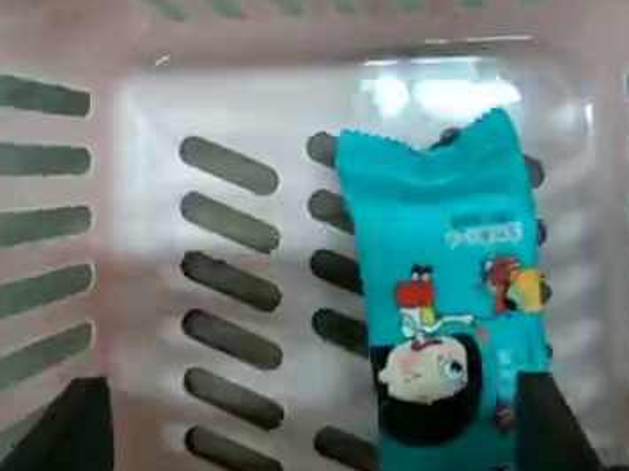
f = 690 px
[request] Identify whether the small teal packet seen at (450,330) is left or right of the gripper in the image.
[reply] right
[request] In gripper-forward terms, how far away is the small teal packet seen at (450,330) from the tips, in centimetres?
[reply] 1.9
